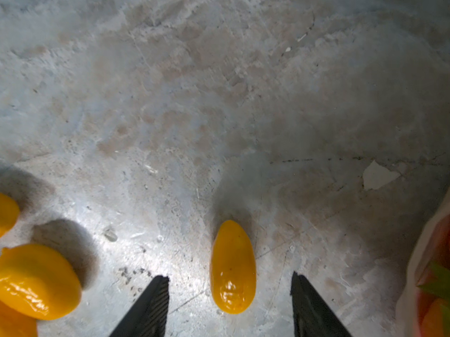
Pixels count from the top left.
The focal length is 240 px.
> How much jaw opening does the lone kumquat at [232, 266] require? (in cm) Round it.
2
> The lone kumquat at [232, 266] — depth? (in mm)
107
